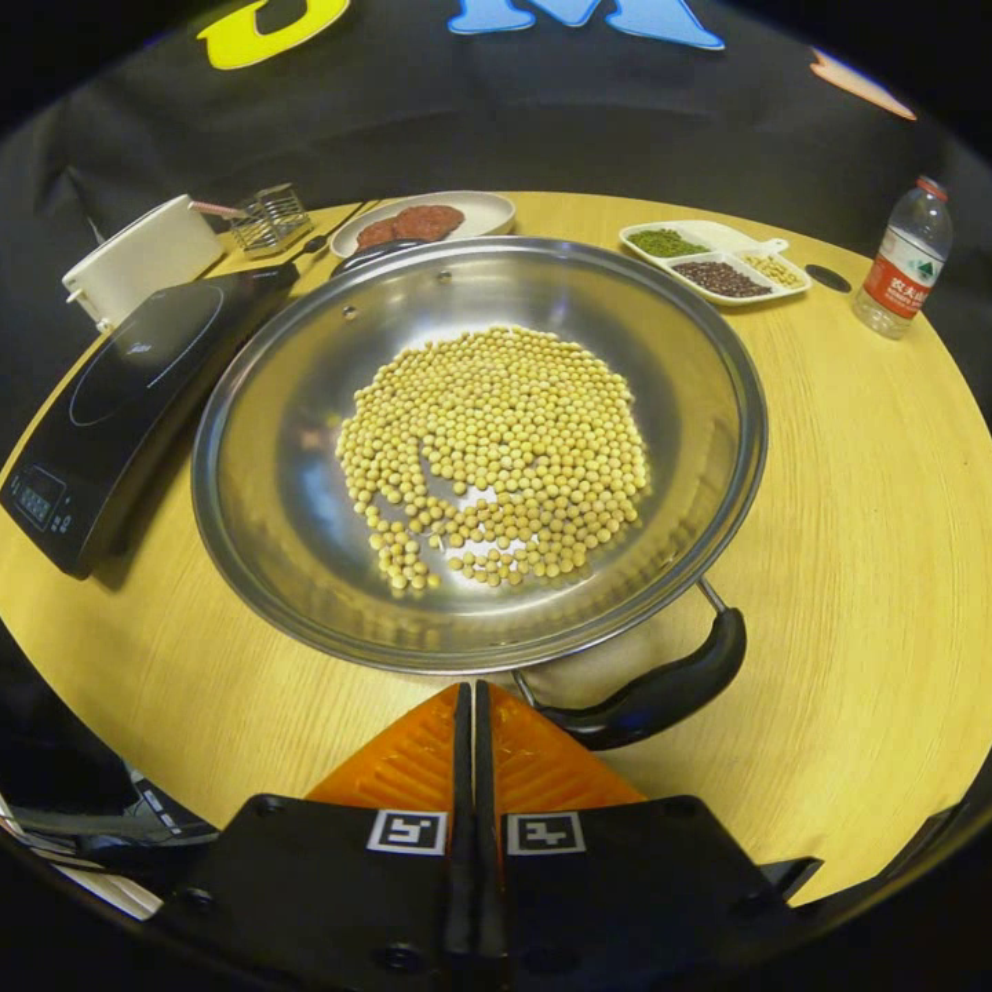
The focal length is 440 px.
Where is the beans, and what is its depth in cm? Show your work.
Location: (495, 448)
Endpoints: (350, 497), (635, 422)
Span in pixels = sqrt((635 - 350)^2 + (497 - 422)^2) = 295 px
True span: about 15.8 cm
Distance from the camera = focal length * true span / span in pixels = 440 * 15.8 / 295 = 23.6 cm
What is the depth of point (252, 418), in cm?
21.5
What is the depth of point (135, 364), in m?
0.286
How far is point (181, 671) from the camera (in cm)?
20.4
